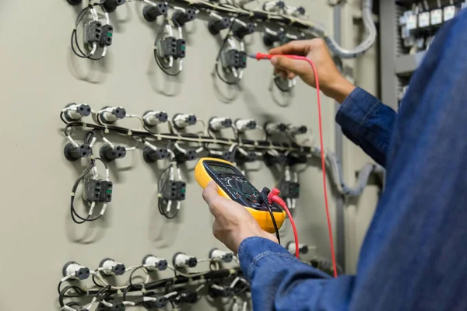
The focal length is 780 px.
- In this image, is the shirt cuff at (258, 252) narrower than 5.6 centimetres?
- Nope
